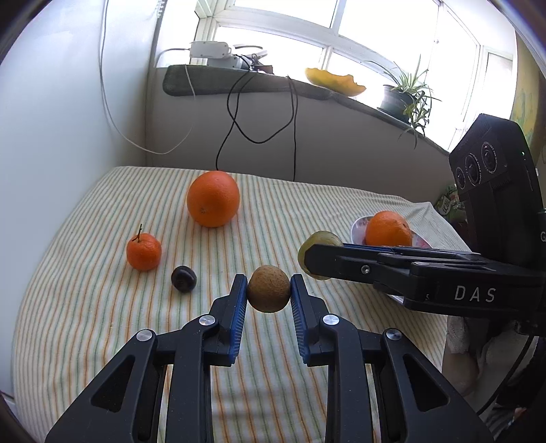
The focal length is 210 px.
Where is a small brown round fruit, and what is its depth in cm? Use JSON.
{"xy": [268, 291], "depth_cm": 10.9}
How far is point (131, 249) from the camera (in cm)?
16.6
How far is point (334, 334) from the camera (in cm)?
7.1
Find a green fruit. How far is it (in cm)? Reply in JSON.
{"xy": [321, 237], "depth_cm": 13.5}
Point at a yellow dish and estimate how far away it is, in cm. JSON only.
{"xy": [344, 85], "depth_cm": 43.8}
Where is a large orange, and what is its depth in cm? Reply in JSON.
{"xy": [213, 194], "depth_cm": 21.9}
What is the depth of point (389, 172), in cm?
63.0
